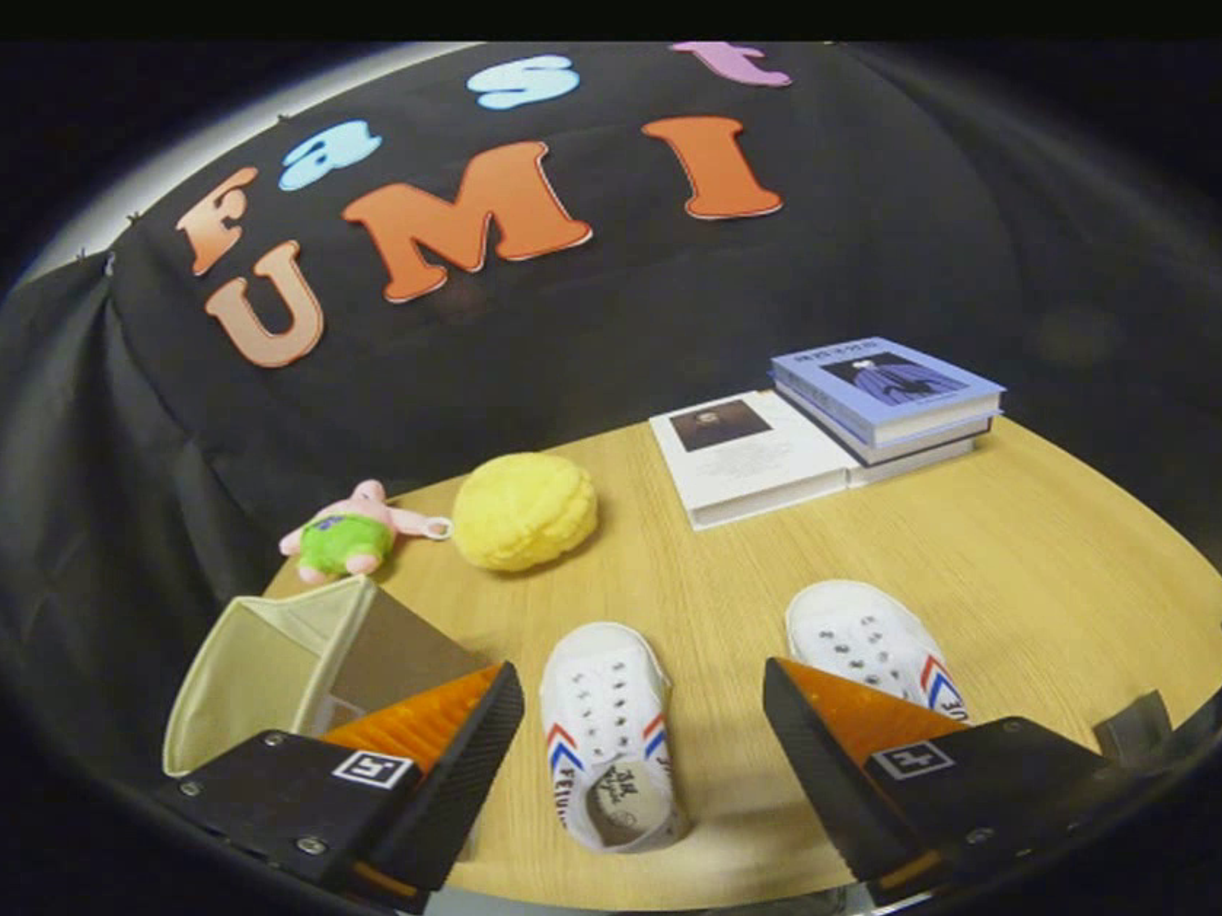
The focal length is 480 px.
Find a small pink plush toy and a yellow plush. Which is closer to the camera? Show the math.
Small pink plush toy: pixel (344, 541), depth ≈ 50.7 cm
Yellow plush: pixel (526, 514), depth ≈ 42.2 cm
Comparison: 42.2 < 50.7
Answer: yellow plush
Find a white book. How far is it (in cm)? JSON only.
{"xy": [752, 460], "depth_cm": 48.7}
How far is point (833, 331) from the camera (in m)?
0.76
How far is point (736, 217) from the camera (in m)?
0.62
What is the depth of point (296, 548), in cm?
55.2
